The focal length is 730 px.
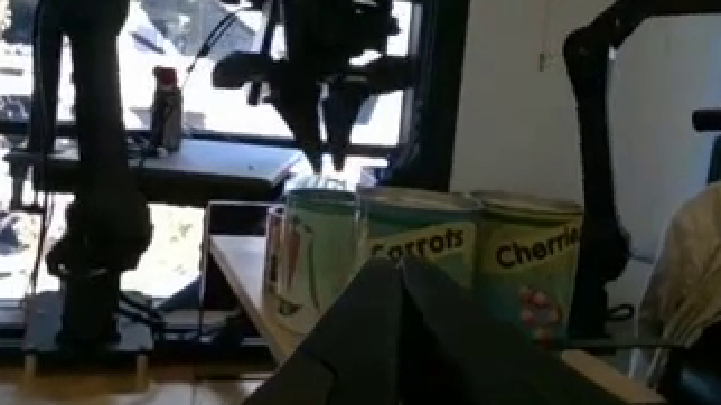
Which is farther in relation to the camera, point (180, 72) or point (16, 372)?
point (180, 72)

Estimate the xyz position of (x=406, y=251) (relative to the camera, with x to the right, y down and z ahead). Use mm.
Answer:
(22, 24, 363)

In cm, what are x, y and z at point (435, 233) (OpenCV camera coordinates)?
(3.6, 1.5, 36.3)

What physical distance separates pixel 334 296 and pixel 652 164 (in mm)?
2662

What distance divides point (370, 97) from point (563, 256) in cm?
27.6

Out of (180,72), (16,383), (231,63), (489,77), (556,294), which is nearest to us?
(556,294)

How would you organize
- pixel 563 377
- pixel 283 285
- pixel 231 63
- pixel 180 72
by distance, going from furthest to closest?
pixel 180 72
pixel 231 63
pixel 283 285
pixel 563 377

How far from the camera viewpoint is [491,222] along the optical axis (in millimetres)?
399

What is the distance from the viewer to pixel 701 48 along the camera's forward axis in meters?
2.827

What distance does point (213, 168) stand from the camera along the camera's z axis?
3.772ft

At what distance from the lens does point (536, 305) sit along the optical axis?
408mm

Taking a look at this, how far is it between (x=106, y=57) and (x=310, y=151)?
0.818 ft

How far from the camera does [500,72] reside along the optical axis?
265.6cm

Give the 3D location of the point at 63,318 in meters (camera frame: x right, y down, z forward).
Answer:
(-0.304, 0.119, 0.731)

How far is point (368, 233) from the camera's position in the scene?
36.9cm

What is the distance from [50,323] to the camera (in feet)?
2.472

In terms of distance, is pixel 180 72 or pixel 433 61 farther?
pixel 180 72

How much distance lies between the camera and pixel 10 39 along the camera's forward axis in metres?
2.635

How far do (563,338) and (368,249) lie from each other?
13.4 cm

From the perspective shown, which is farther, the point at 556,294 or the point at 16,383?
the point at 16,383

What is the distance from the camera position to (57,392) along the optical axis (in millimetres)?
663

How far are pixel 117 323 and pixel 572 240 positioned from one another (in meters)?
0.521

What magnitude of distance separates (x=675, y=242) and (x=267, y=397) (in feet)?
5.850
